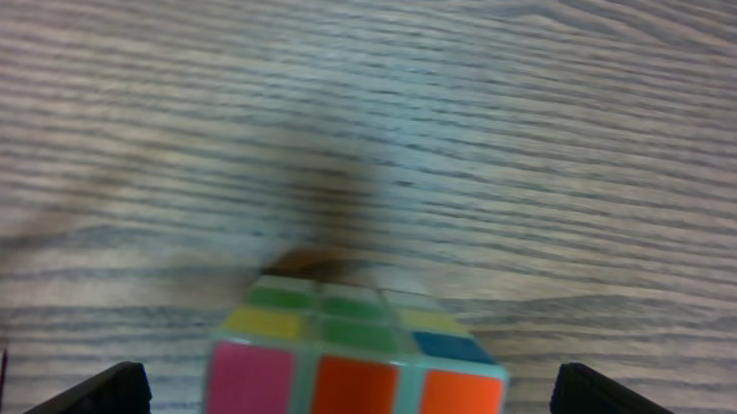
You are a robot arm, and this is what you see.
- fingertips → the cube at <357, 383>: 1.9 centimeters
